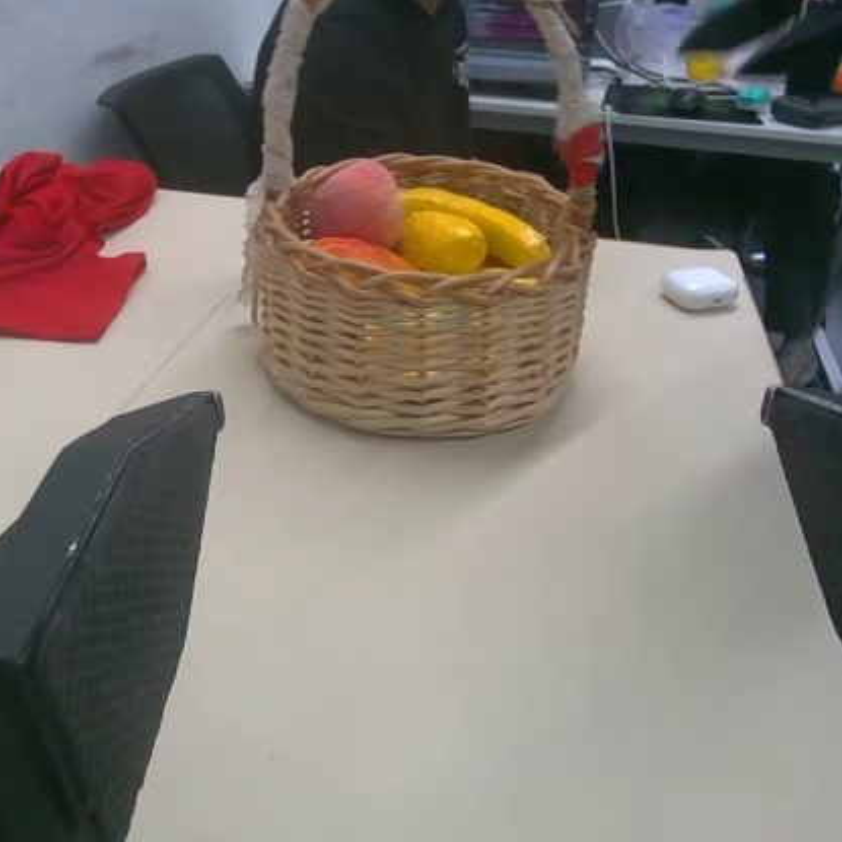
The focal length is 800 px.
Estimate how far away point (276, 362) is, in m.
0.467
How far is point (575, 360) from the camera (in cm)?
52.6
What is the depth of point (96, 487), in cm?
7.0
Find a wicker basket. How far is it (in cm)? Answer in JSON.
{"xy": [433, 356], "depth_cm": 41.3}
